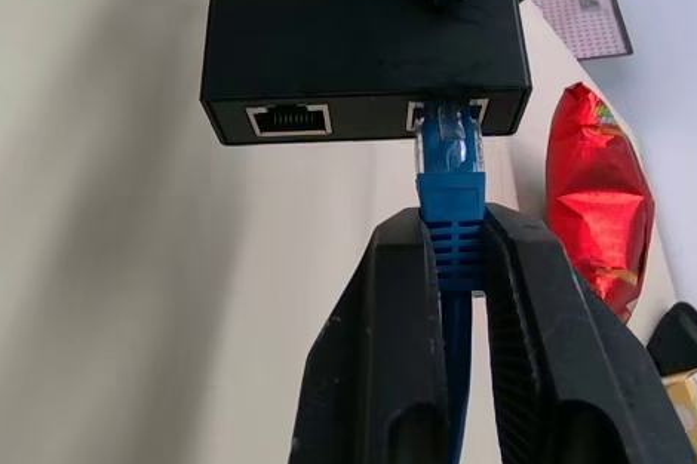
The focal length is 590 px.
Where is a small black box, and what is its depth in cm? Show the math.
Location: (326, 39)
Edges: (209, 24), (518, 12)
Span in the image = sqrt((518 - 209)**2 + (24 - 12)**2) = 309 px
Actual span ~ 5.8 cm
Depth = focal length * actual span / span in the image = 590 * 5.8 / 309 = 11.1 cm
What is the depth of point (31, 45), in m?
0.180
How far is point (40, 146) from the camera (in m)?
0.169
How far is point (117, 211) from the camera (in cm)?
18.0
